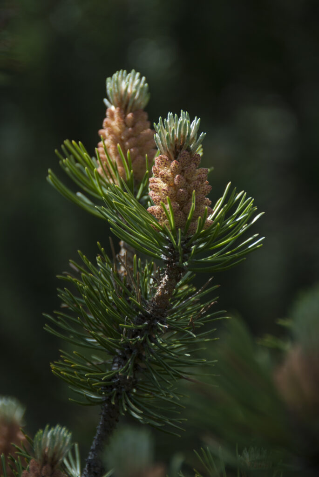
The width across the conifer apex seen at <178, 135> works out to 2.0 centimeters.
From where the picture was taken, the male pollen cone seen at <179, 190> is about 29.6 centimeters away.
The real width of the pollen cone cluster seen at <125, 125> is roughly 2.2 centimeters.
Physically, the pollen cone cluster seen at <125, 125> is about 5.1 centimeters in length.
